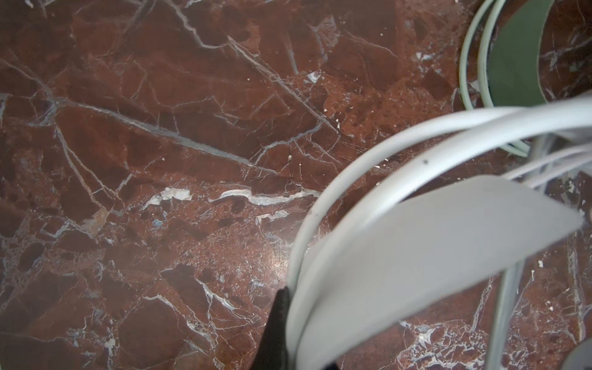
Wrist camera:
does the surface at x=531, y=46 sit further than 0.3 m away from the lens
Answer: no
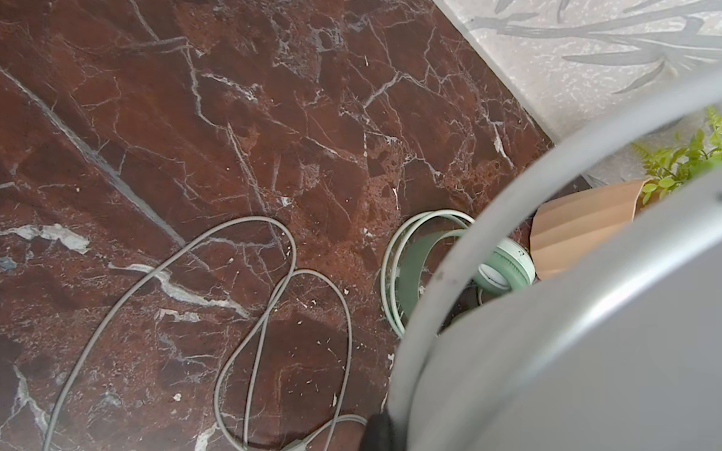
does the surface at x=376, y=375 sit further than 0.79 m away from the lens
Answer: no
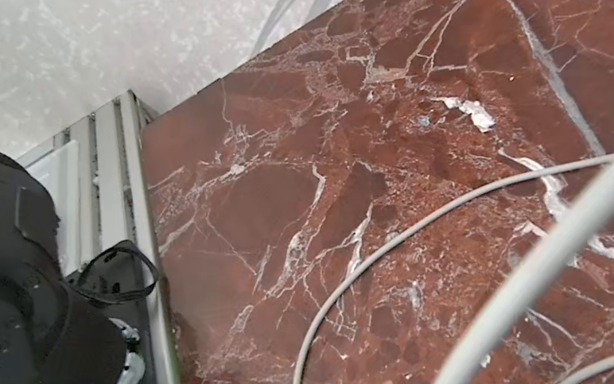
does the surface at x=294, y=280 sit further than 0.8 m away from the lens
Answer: no
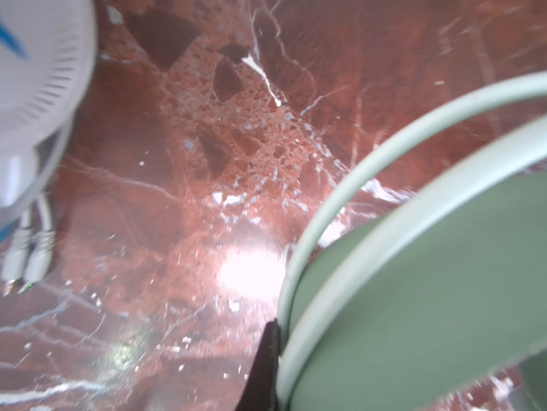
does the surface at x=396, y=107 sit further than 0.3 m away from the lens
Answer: no
